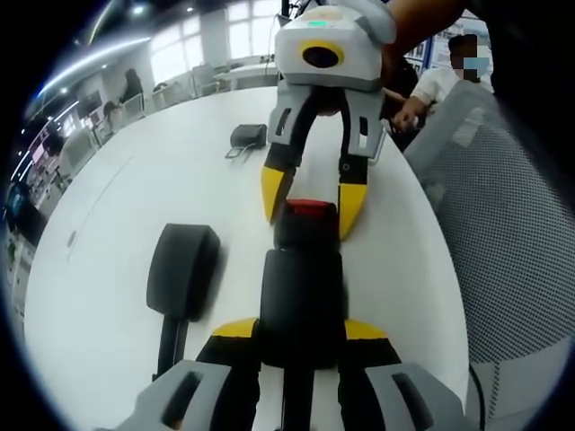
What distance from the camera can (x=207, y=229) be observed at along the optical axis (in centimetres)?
13.6

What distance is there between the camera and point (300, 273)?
109 millimetres

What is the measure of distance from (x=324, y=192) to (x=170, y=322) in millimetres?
190

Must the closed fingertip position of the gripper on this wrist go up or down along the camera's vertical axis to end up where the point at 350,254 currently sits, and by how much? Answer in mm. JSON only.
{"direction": "up", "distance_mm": 39}

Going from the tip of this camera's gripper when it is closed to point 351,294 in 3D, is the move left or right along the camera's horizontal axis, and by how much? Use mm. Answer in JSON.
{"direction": "right", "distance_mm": 38}

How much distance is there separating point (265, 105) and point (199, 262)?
43.4 centimetres

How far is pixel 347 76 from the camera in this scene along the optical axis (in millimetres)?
107

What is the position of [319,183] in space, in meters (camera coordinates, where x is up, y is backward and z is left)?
(0.052, -0.204, -0.026)

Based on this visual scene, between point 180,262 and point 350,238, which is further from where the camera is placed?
point 350,238

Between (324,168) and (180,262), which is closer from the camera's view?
(180,262)

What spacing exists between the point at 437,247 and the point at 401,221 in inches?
1.91

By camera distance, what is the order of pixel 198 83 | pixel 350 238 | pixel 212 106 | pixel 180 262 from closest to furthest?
pixel 180 262, pixel 350 238, pixel 212 106, pixel 198 83

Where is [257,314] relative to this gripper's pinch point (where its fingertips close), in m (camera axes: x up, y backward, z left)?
(-0.001, -0.009, 0.031)

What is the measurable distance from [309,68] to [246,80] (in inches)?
97.87

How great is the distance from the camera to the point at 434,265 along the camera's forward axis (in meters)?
0.144

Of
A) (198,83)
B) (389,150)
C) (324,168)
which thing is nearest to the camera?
(324,168)

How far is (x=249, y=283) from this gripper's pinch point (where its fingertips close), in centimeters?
4.9

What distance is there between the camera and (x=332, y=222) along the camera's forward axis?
0.478ft

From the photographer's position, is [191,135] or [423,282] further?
[191,135]

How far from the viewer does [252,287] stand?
0.137 metres

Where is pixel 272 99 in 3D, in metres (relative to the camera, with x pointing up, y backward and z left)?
(0.369, -0.439, 0.066)

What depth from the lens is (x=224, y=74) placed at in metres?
1.513

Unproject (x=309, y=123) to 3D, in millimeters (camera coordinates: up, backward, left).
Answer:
(103, -162, -13)

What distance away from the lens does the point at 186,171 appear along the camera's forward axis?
229 millimetres

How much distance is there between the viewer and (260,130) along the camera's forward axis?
0.810 ft

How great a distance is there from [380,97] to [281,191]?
12.3 cm

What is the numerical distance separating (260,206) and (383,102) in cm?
15.0
